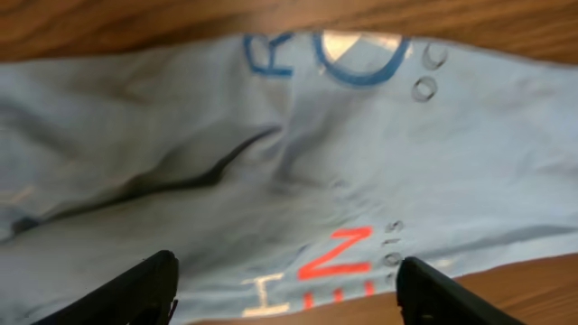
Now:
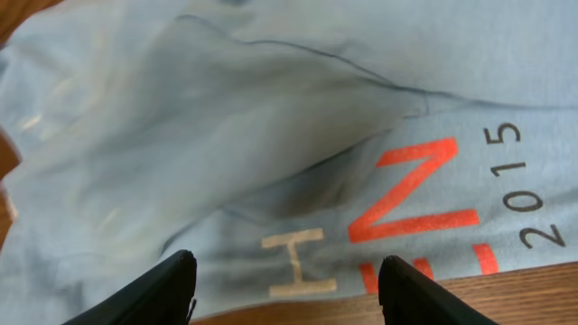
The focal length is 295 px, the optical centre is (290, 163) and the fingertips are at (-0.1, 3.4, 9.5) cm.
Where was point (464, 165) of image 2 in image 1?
[371, 239]
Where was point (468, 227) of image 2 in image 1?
[364, 271]
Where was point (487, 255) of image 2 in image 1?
[370, 285]
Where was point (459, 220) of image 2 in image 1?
[361, 268]
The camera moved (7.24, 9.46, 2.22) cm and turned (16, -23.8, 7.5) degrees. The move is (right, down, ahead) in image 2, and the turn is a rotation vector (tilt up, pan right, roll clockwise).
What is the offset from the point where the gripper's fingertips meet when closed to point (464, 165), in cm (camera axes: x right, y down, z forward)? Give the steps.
Match in image 1: (371, 239)
Lens distortion: small
With the camera's turn undone = (371, 239) rotated by (-16, 23.8, -7.5) degrees = (578, 347)
Parallax in y = 347 - 165 = 182 px
Pixels from centre = 347 - 163 = 184 px
Depth = (focal length · move down - pixels from centre · move ahead) / parallax = (295 · 9.46 - 184 · 2.22) / 182 = (2790.7 - 408.48) / 182 = 2382.22 / 182 = 13.1 cm
Right of the camera = (x - centre x) · depth / focal length = (464 - 290) · 13.1 / 295 = 7.7 cm
Down from the camera = (y - centre y) · depth / focal length = (165 - 163) · 13.1 / 295 = 0.1 cm
Offset = (right, down, depth) - fingertips = (7.7, 0.1, 13.1) - (-0.1, 3.4, 9.5) = (7.8, -3.3, 3.6) cm
Would the fingertips close on that exact spot? no
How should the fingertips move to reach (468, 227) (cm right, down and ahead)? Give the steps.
Match in image 1: (364, 271)
Lens distortion: small
With the camera's turn undone = (364, 271) rotated by (-16, 23.8, -7.5) degrees = (582, 401)
Parallax in y = 401 - 227 = 174 px
Pixels from centre = 401 - 163 = 238 px
Depth = (focal length · move down - pixels from centre · move ahead) / parallax = (295 · 9.46 - 238 · 2.22) / 174 = (2790.7 - 528.36) / 174 = 2262.34 / 174 = 13.0 cm
Right of the camera ≈ 8.0 cm
Down from the camera ≈ 2.8 cm
Offset = (right, down, depth) - fingertips = (8.0, 2.8, 13.0) - (-0.1, 3.4, 9.5) = (8.1, -0.6, 3.5) cm
Would the fingertips close on that exact spot? no
